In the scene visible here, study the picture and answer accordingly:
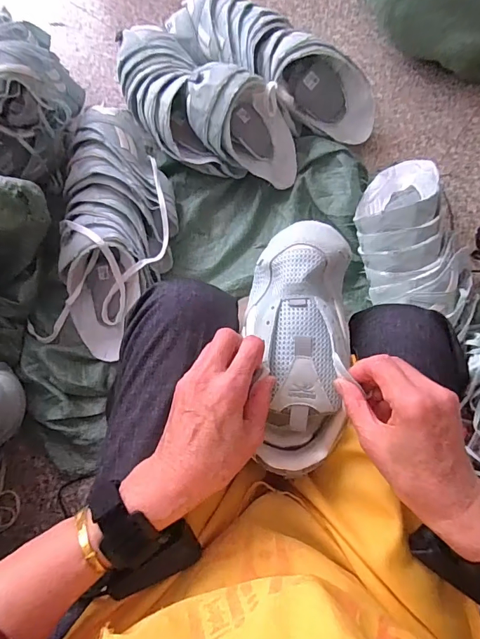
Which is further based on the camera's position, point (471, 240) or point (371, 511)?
point (471, 240)

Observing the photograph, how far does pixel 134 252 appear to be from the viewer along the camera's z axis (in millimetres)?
757

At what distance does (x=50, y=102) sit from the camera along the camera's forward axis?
740 mm

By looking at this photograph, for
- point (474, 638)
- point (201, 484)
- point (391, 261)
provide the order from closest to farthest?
point (201, 484) → point (474, 638) → point (391, 261)

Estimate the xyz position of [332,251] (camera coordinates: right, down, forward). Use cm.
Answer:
(9.2, -6.8, 40.8)

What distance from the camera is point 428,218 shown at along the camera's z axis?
0.73 meters

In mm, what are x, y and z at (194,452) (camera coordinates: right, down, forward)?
(-35, 101, 312)

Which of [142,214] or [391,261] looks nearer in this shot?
[391,261]

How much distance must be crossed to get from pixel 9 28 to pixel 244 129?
0.45 m

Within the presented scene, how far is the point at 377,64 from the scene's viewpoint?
1007 millimetres

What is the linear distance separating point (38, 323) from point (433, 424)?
771mm

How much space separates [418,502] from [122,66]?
96.8cm

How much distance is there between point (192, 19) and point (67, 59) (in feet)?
1.16

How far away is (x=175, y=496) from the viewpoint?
0.983 feet

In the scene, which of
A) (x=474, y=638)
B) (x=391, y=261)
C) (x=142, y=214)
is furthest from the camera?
(x=142, y=214)

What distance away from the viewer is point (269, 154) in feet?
2.89

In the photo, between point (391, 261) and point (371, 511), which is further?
point (391, 261)

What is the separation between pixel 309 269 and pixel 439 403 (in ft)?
0.55

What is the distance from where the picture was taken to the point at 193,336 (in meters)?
0.39

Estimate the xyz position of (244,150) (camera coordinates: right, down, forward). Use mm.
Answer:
(10, -356, 861)

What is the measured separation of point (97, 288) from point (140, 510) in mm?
613

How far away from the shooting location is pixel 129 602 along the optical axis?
31.7 cm

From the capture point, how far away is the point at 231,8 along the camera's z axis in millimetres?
853
